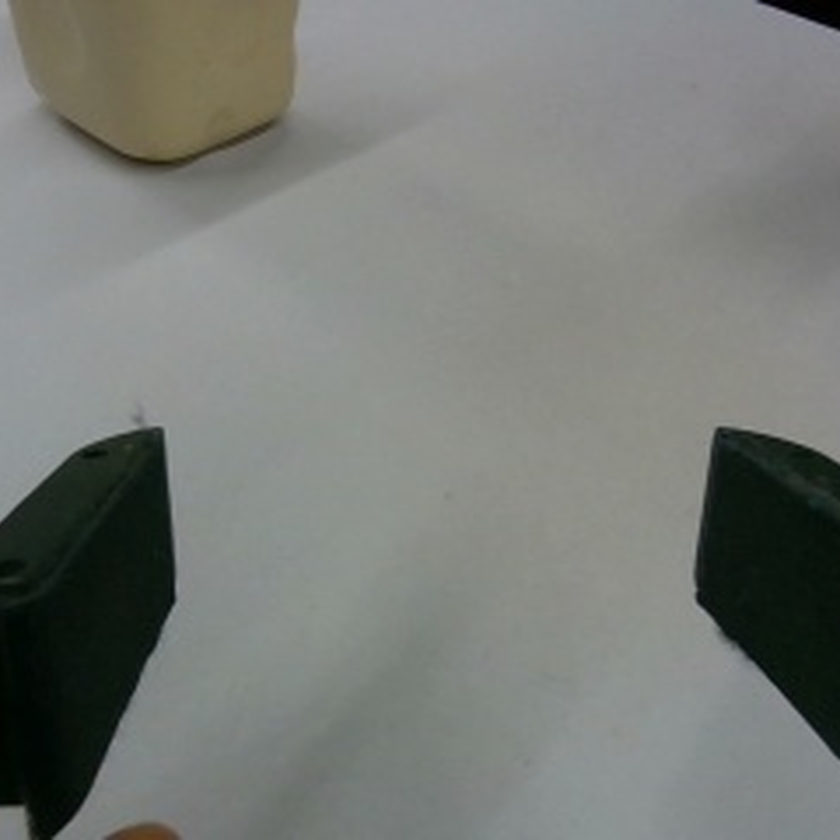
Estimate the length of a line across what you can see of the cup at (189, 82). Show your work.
Physical span ≈ 9.5 cm
Edge pixels: (33, 82), (292, 82)
Span in the image = 292 − 33 = 259 px
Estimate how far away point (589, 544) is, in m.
0.187
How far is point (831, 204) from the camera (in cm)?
31.6
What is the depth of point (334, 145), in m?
0.305
